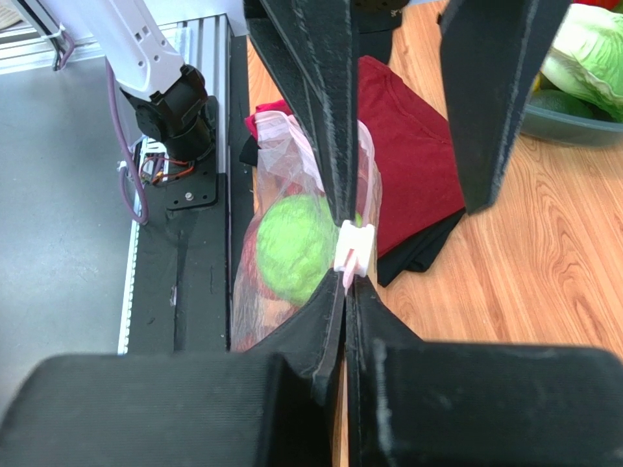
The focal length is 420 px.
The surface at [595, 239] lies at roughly 467 mm from the camera.
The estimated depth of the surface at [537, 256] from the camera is 470 mm.
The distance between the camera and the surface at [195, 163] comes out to 604 mm.
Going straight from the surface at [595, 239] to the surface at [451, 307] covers 193 mm.
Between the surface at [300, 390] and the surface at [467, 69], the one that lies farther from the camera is the surface at [467, 69].
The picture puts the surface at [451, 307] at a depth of 462 mm.
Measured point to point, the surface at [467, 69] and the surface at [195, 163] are 519 mm apart.
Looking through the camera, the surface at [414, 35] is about 674 mm away.
